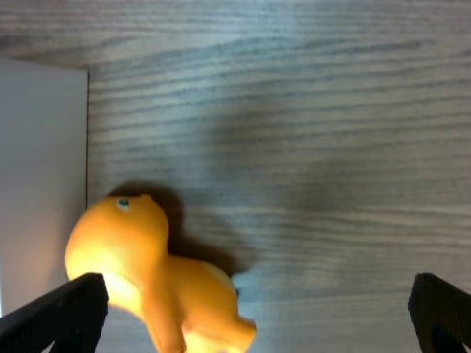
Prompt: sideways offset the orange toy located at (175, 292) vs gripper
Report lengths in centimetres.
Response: 4.9 centimetres left.

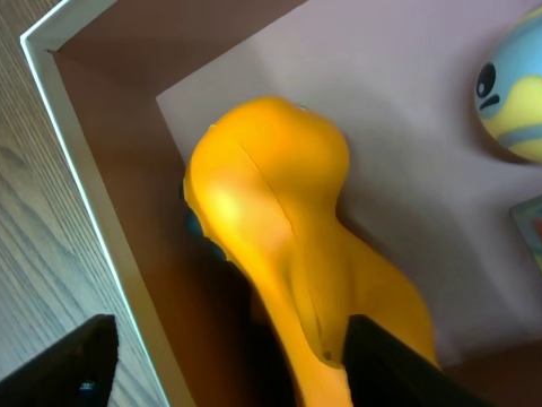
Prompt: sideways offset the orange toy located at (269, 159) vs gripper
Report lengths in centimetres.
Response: 1.4 centimetres right.

